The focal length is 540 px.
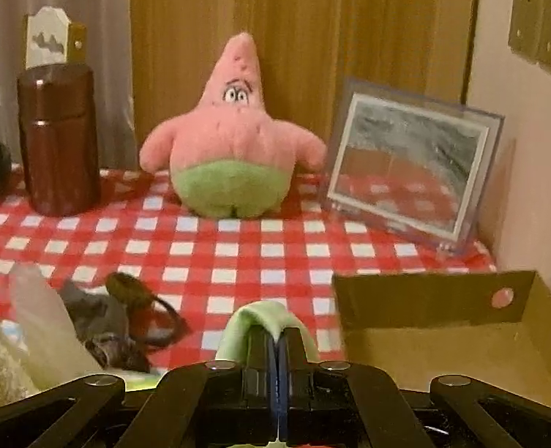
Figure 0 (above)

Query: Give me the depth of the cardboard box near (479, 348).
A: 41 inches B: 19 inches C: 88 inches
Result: B
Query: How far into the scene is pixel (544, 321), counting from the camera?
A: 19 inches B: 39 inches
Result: A
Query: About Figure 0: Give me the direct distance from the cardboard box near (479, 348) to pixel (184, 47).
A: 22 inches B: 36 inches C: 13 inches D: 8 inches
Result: A
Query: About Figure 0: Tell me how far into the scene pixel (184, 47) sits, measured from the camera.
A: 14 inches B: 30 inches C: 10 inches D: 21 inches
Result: B
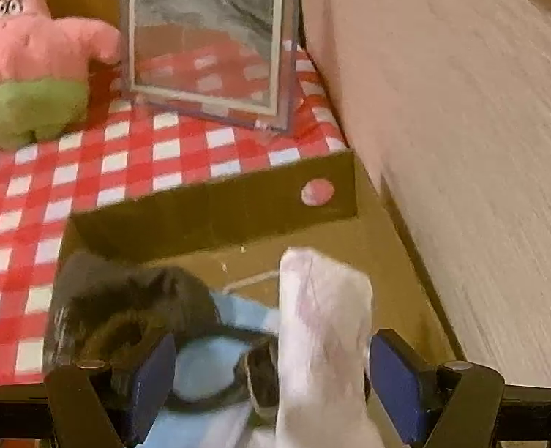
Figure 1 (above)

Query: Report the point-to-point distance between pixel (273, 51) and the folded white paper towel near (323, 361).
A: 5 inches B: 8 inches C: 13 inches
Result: C
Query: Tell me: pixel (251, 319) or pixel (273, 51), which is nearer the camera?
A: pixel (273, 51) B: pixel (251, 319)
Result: B
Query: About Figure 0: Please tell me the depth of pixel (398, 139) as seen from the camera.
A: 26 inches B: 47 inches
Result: A
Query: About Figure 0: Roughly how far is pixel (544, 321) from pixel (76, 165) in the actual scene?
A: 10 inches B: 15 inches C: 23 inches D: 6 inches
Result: C
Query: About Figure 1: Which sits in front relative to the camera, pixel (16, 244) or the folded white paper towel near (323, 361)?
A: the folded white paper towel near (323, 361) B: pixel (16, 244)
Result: A
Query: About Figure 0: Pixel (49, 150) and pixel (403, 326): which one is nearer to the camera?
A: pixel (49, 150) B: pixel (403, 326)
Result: B
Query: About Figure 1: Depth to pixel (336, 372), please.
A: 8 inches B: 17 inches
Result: A
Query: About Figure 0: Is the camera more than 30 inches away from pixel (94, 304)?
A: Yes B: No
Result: B
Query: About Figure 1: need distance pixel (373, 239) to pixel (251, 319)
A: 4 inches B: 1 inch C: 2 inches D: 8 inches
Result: A
